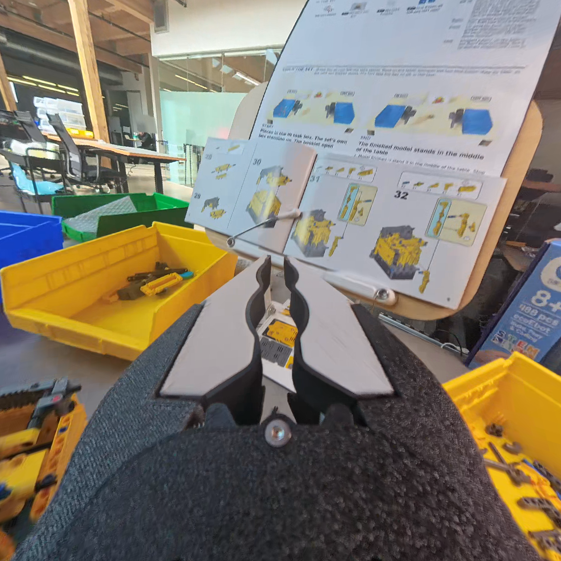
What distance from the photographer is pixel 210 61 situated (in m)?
4.31

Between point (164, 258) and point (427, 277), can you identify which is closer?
point (427, 277)

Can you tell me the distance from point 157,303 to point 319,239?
1.084 ft

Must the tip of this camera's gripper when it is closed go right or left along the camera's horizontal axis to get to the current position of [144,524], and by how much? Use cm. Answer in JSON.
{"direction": "left", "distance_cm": 2.3}

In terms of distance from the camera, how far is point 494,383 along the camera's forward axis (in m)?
0.28

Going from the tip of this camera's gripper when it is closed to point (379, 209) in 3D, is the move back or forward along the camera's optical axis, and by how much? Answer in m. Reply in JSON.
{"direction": "forward", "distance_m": 0.098}

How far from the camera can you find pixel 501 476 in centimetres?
25.2

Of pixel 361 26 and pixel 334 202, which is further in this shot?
pixel 361 26

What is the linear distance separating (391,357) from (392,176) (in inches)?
9.32

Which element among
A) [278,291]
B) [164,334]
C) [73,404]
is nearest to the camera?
[164,334]

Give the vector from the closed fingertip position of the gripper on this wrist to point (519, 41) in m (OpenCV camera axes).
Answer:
(0.230, -0.215, 0.073)

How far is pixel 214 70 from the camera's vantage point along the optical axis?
170.25 inches

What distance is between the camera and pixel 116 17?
4630 millimetres

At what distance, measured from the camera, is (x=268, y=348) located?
0.36 meters

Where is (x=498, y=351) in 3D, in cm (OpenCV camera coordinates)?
(33.3, 10.9, 35.9)

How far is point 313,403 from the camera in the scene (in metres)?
0.07

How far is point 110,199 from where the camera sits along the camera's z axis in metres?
0.71

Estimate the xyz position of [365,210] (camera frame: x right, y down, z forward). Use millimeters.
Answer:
(92, -76, 255)

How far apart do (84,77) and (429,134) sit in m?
5.89

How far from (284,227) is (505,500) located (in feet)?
1.18

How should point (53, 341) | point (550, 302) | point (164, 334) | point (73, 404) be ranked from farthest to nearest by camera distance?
point (53, 341), point (550, 302), point (73, 404), point (164, 334)

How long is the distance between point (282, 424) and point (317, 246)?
23.1 cm

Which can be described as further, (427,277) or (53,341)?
(53,341)

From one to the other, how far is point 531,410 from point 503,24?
41.4 cm

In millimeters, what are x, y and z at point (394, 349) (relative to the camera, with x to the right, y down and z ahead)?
(37, 22, 76)

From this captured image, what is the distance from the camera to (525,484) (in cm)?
24.7

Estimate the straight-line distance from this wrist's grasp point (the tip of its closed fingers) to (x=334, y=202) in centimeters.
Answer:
15.0
